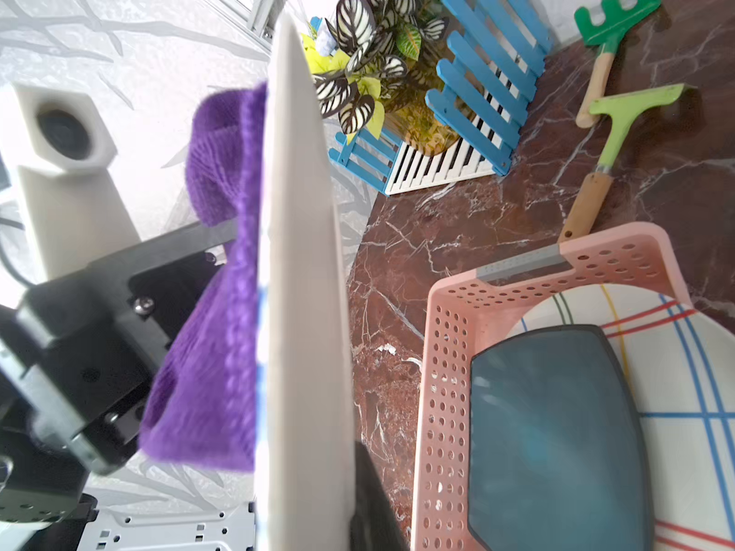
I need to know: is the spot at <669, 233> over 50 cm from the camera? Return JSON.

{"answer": false}

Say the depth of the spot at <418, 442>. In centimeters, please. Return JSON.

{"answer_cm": 33.6}

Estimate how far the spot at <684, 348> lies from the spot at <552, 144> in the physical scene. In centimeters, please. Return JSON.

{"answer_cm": 30.2}

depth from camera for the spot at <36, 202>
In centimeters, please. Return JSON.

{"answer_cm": 11.0}

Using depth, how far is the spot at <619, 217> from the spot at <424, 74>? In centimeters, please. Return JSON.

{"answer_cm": 28.0}

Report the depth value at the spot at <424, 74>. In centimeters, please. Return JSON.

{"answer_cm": 43.1}

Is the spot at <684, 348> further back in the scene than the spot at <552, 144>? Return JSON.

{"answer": false}

